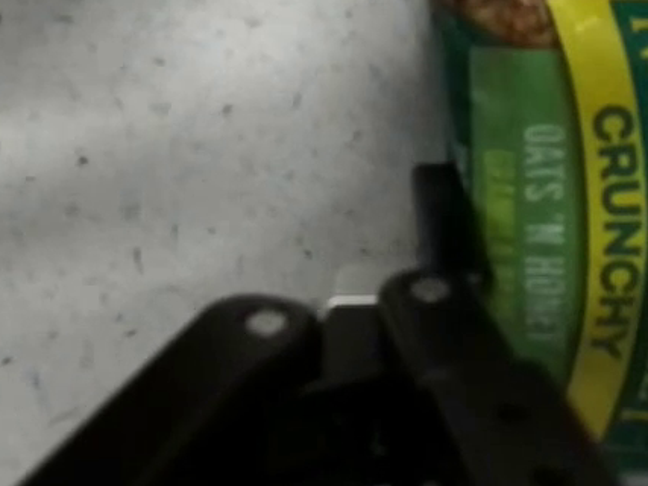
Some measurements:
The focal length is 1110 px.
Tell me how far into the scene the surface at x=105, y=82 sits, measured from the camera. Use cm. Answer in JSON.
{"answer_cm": 17.9}
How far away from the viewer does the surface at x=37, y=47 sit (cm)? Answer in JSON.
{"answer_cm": 17.8}
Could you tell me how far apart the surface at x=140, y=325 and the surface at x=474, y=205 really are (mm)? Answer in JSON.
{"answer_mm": 69}
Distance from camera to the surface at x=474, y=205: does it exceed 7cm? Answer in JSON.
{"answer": true}
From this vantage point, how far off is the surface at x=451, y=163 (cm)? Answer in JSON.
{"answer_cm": 16.4}
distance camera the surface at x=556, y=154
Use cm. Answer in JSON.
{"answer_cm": 14.2}
